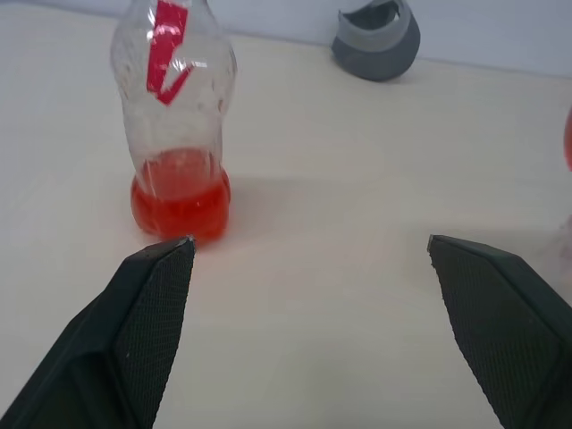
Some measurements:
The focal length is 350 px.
<question>Of the two, the point at (x=487, y=307) and the point at (x=368, y=88), which one is farther back? Answer in a sentence.</question>
<answer>The more distant is the point at (x=368, y=88).</answer>
<question>How far does the point at (x=466, y=298) lie from the point of view of this shot? Tell me briefly.</question>
<answer>8.3 centimetres.</answer>
<question>Estimate the camera's range to the point at (x=146, y=354). Tell me briefly.</question>
<answer>Close to 6.7 centimetres.</answer>
